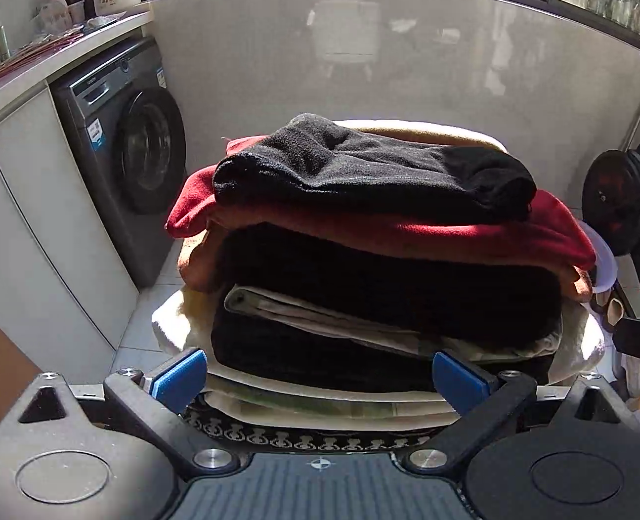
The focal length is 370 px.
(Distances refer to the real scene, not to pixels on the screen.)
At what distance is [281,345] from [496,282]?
191 mm

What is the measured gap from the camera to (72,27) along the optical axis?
967 mm

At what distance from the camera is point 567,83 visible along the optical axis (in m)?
1.19

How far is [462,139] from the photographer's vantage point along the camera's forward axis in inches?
18.08

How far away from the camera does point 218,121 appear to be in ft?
4.63

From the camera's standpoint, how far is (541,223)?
0.30 m

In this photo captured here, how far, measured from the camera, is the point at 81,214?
2.972 ft

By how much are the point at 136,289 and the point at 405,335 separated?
3.943 ft

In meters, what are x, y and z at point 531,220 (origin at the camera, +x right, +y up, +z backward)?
(0.195, 0.036, -0.300)

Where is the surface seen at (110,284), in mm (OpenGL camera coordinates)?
(-689, -80, -1076)

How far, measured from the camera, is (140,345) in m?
1.11

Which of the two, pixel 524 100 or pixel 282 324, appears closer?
pixel 282 324

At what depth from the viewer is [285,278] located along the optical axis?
0.31m

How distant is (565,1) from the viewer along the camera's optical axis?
3.355 feet

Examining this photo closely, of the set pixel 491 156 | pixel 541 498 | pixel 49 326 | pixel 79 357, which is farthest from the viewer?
pixel 79 357

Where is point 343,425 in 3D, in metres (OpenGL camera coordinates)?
(0.022, -0.152, -0.316)

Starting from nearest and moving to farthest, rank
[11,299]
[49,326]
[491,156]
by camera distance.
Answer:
[491,156], [11,299], [49,326]

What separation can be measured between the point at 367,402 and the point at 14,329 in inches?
31.61

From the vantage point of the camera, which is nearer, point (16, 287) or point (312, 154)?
point (312, 154)

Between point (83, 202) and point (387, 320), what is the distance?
3.232 feet

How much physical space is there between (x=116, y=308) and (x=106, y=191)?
15.85 inches

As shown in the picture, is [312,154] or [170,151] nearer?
[312,154]

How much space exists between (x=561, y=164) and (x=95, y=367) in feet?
6.82
